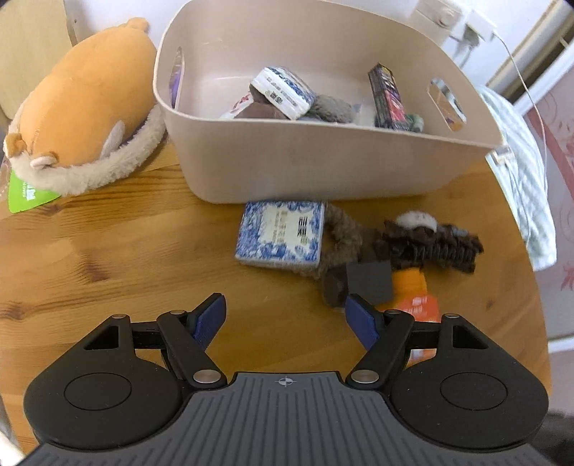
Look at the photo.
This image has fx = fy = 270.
Prompt: Compare the depth of the round wooden worktop seen at (107, 257) and the dark printed box seen at (389, 96); which is closer to the camera?
Response: the round wooden worktop

Prompt: How far are the beige container seen at (322, 158) and the blue-and-white patterned box seen at (281, 233) from each other? Don't use digits.
Response: sixty-seven millimetres

Prompt: how much farther is the small grey block seen at (369, 283) compared to the beige container seen at (322, 158)
Don't use digits.
Response: twenty-five millimetres

Prompt: What depth does the camera see the brown furry hair clip seen at (426, 244) at? Don't use digits.
Response: two hundred six millimetres

